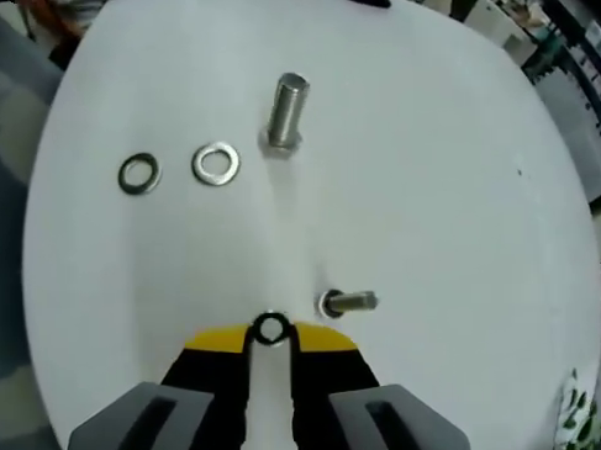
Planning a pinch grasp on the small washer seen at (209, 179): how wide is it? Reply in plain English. 0.035 m
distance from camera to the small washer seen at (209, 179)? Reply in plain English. The camera is 0.182 m from the small washer seen at (209, 179).
